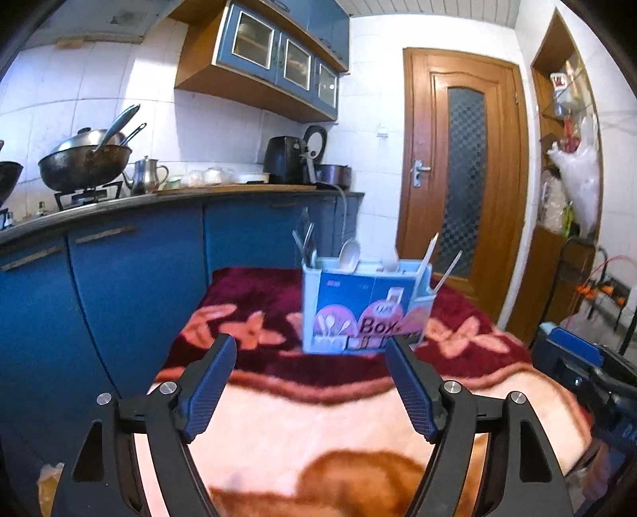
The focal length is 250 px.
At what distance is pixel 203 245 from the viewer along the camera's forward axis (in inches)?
25.28

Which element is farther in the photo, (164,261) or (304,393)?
(164,261)

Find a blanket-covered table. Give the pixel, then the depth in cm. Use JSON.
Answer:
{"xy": [319, 430], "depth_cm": 20.5}

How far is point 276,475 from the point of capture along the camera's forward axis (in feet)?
0.51

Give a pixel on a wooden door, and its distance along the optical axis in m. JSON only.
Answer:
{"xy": [462, 175], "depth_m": 1.251}

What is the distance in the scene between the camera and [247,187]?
717mm

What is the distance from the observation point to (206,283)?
68.0 cm

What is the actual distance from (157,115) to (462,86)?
1755 mm

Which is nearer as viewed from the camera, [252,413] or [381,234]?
[252,413]

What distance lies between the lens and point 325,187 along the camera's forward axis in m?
1.35

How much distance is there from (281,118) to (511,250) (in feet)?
5.82

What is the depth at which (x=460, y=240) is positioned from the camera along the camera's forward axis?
4.532 feet

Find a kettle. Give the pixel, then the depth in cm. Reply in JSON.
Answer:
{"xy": [147, 175], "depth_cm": 74.9}

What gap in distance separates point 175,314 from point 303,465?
56.9 centimetres

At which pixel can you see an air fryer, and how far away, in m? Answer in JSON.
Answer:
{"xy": [285, 159], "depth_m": 1.184}

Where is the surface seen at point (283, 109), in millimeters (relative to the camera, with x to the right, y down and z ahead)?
(-186, -1026, 1302)

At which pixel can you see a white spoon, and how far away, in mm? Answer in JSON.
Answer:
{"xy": [349, 255], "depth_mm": 342}

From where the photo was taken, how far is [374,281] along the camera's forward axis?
0.29 metres

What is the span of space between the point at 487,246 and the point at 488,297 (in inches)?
13.83

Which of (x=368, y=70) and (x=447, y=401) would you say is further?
(x=368, y=70)

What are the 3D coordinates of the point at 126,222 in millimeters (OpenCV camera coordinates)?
(-412, -109, 419)

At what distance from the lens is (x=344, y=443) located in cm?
19.0
